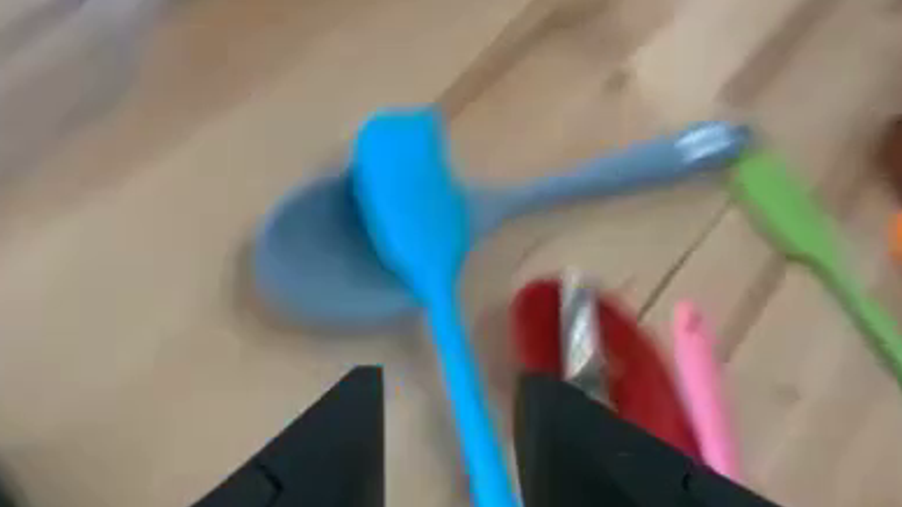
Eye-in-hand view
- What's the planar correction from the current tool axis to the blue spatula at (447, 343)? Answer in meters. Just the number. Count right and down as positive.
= [0.012, 0.061]
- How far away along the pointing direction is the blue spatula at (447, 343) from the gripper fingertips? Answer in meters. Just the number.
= 0.145
